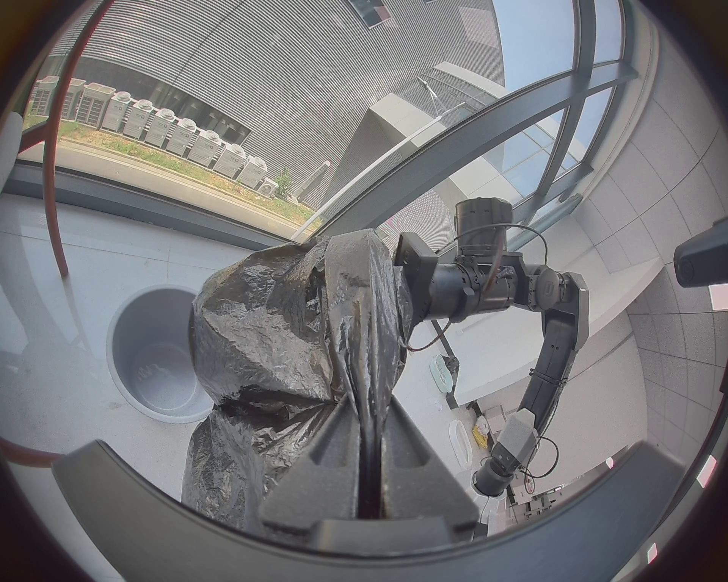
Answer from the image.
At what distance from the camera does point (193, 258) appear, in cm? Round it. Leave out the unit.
53
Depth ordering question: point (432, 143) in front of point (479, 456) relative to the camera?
Yes.
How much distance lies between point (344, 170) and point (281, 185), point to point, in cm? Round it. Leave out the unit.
26
